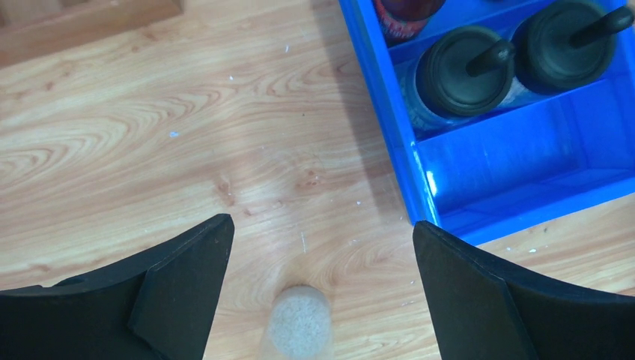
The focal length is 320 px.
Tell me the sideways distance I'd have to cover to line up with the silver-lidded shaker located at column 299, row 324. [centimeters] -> left 2.2
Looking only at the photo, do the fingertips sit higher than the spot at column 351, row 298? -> yes
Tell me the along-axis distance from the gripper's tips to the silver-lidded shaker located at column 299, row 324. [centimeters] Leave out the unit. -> 1.3
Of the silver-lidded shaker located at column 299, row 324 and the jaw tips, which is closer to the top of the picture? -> the jaw tips
